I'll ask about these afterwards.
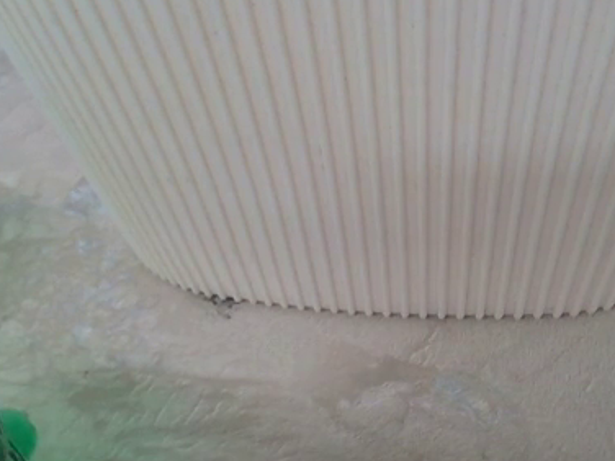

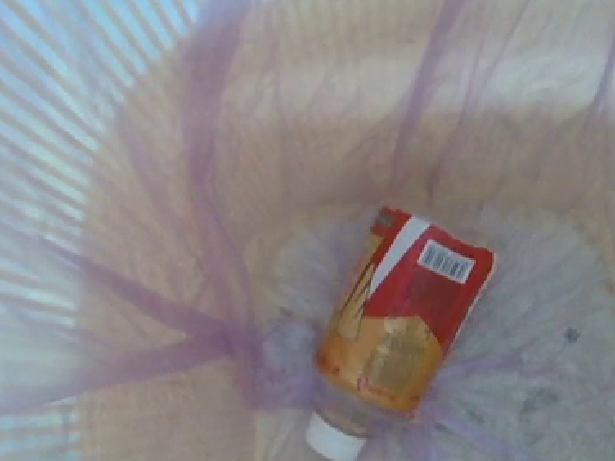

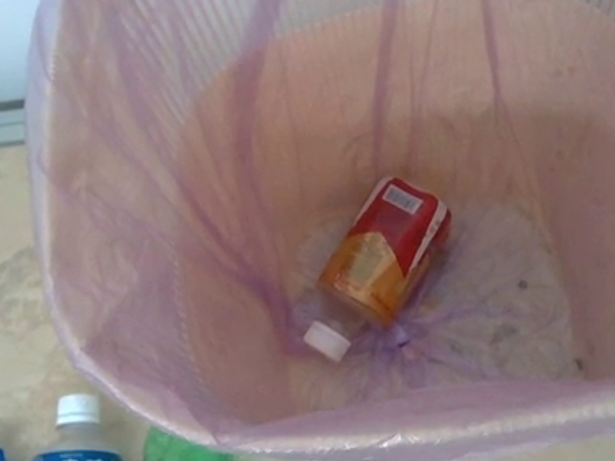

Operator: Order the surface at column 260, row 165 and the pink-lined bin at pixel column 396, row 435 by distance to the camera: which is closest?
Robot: The pink-lined bin at pixel column 396, row 435
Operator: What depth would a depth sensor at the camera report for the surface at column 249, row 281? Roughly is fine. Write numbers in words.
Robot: Forty-one centimetres
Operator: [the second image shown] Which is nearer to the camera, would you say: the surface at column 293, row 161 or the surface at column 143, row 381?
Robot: The surface at column 143, row 381
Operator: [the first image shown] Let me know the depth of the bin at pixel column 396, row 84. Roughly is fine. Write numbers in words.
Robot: Thirteen centimetres
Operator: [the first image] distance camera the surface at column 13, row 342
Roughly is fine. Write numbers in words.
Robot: Twenty-one centimetres
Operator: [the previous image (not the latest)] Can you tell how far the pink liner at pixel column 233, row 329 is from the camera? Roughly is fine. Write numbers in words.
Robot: Thirty-two centimetres
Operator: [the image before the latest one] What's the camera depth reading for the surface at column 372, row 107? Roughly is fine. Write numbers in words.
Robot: Twenty-seven centimetres
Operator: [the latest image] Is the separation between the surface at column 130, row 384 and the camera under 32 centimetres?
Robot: Yes
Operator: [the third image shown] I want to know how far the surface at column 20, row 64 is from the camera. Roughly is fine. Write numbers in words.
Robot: Sixty-eight centimetres
